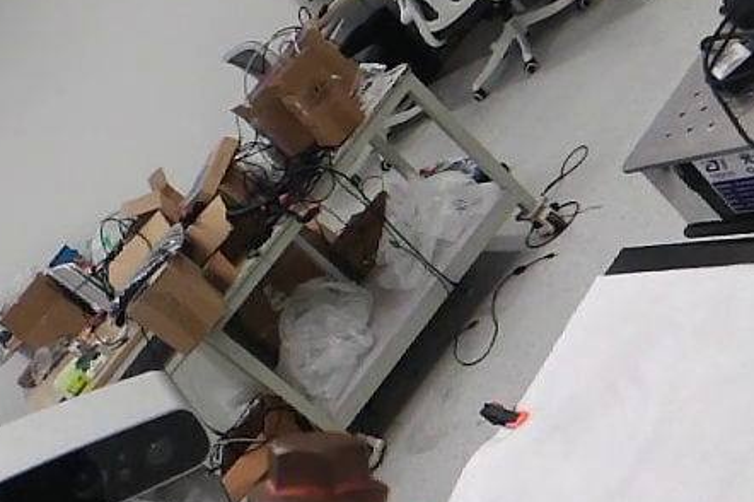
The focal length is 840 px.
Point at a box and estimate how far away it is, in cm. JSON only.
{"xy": [45, 316], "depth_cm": 322.5}
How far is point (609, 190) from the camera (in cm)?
242.7
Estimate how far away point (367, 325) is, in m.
2.626
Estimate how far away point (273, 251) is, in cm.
226.7
